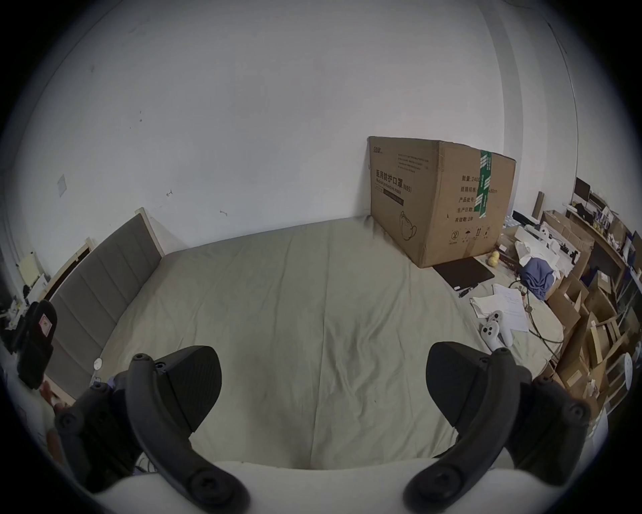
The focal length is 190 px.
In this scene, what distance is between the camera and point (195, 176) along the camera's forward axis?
90.1 centimetres

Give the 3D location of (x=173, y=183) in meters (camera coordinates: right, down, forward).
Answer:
(-0.911, -0.458, 0.885)

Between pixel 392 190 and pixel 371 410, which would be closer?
pixel 371 410

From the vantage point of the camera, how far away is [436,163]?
0.496m

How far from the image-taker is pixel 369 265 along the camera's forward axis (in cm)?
77.2

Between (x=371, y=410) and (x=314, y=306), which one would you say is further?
(x=314, y=306)

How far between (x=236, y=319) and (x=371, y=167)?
3.504 ft

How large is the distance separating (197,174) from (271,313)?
3.034 ft

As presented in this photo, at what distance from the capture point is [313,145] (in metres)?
0.941

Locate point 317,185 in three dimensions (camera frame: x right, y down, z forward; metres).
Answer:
(-0.019, -0.424, 1.078)

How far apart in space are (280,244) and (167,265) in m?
0.771

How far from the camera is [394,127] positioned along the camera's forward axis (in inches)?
36.44

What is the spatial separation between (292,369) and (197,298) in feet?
1.718

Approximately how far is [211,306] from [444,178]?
0.961 m

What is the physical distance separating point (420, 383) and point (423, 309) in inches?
9.96

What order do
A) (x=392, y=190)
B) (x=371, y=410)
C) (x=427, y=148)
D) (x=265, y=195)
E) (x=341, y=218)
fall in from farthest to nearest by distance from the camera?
(x=341, y=218) → (x=265, y=195) → (x=392, y=190) → (x=427, y=148) → (x=371, y=410)

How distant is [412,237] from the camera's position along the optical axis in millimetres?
754

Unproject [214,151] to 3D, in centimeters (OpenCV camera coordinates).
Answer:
(-59.3, -59.6, 85.2)

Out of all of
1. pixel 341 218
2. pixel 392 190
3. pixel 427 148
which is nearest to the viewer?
pixel 427 148

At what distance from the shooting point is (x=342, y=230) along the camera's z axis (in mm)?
1053

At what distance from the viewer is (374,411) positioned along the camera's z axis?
327mm

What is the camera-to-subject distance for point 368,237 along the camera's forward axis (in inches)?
38.04

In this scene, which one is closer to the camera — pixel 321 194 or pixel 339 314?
pixel 339 314
